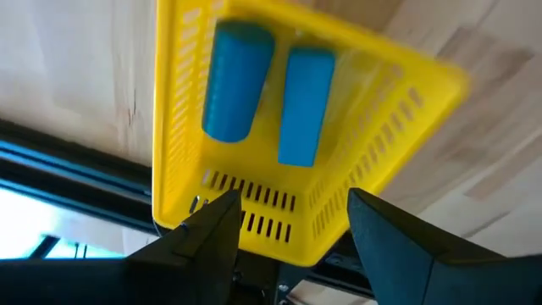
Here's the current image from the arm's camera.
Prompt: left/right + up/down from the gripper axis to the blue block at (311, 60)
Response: 9 mm to the right, then 53 mm up

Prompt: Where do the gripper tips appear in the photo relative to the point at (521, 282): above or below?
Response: above

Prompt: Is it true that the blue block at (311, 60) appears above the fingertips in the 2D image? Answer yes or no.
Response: yes

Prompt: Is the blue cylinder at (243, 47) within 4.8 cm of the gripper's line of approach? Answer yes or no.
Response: no

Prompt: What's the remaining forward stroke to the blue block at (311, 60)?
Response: approximately 48 mm

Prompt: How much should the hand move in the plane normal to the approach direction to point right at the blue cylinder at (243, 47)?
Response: 24 mm to the left, then 59 mm up

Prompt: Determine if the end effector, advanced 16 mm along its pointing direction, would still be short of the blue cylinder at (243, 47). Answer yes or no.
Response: yes

